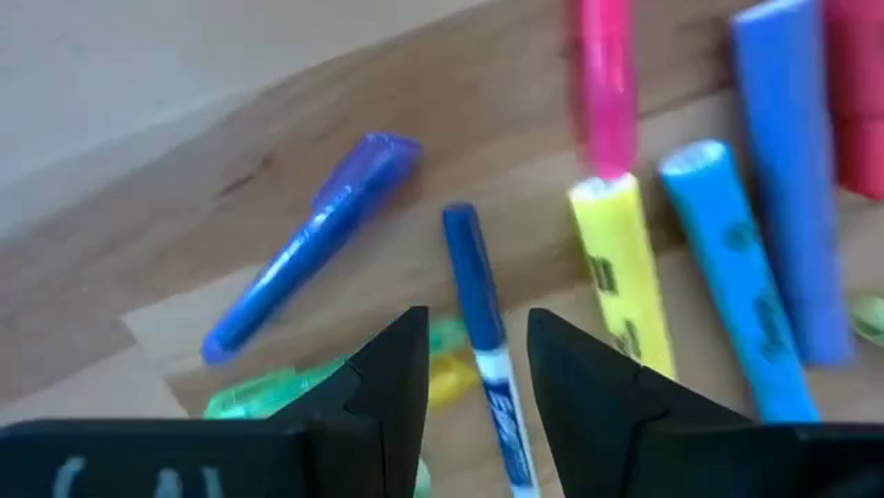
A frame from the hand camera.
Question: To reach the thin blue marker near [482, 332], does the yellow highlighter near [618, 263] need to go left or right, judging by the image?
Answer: Left.

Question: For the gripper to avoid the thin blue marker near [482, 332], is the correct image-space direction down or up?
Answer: Up.

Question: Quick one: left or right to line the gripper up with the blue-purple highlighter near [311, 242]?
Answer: Left.

